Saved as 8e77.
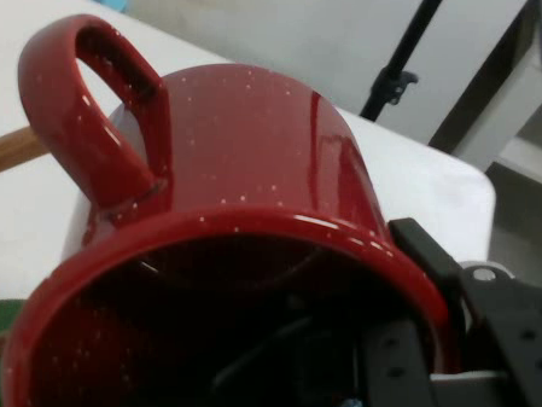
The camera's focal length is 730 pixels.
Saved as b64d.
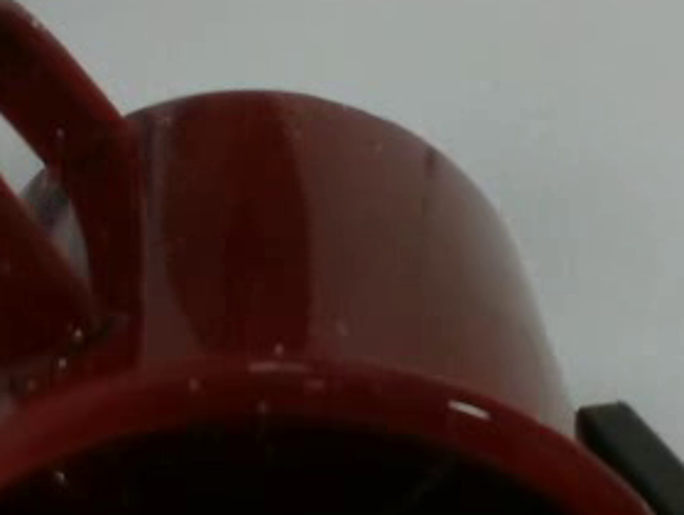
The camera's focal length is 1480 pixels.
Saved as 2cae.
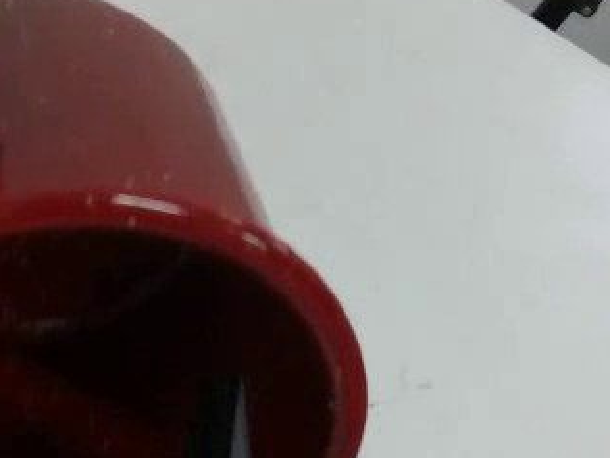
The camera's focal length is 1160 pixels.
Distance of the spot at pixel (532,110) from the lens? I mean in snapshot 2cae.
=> about 58.9 cm
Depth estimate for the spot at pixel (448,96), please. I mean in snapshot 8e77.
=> about 114.6 cm
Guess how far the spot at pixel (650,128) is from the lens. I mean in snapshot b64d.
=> about 32.7 cm
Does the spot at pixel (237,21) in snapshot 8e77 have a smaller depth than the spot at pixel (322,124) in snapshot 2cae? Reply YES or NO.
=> NO
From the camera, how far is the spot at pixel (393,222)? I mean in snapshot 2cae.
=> about 52.1 cm
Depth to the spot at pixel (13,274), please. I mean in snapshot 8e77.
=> about 48.7 cm
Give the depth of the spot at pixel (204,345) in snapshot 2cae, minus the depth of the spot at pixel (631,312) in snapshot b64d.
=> -7.3 cm
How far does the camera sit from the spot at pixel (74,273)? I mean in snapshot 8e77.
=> about 12.7 cm
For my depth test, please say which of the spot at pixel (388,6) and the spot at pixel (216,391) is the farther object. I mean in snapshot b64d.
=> the spot at pixel (388,6)
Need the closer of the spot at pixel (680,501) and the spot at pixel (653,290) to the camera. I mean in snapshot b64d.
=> the spot at pixel (680,501)
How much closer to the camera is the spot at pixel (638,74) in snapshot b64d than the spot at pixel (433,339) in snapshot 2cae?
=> 17.0 cm
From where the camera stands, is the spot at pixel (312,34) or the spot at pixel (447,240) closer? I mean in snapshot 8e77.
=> the spot at pixel (447,240)
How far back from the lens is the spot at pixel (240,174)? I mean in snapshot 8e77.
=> about 13.8 cm
